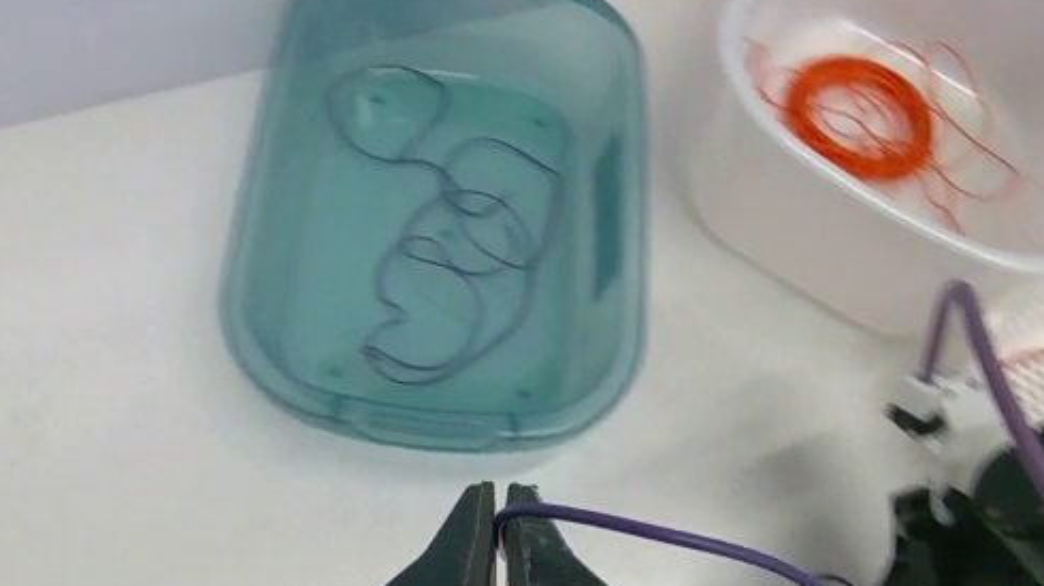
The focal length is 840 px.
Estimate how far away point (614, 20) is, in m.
0.61
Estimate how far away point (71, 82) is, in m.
0.59
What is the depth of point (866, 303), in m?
0.60
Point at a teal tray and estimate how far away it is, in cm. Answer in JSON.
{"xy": [435, 271], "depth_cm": 59.9}
